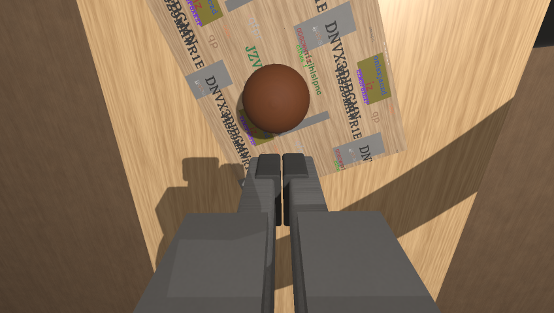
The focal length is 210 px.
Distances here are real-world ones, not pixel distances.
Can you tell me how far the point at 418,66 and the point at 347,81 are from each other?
3.15 inches

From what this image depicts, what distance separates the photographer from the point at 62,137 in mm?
999

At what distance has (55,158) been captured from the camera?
1.041 meters

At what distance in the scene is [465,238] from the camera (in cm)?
107.2

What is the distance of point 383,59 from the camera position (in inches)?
9.45

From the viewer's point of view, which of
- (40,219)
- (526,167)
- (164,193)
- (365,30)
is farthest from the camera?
(40,219)

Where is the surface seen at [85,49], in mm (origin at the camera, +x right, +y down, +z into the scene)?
(-767, -430, 853)

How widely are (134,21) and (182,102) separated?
100mm

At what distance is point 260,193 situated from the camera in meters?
0.072

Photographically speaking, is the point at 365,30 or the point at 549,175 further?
the point at 549,175

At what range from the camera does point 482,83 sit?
24.5 cm

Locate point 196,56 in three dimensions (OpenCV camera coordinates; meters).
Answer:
(-0.095, -0.117, 0.250)

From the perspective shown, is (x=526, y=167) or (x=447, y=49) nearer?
(x=447, y=49)

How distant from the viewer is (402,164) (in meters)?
0.286

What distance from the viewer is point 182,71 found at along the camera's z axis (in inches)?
10.11

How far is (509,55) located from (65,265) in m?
2.044

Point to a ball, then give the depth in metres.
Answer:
(276, 98), 0.193 metres

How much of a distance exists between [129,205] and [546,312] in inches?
94.49
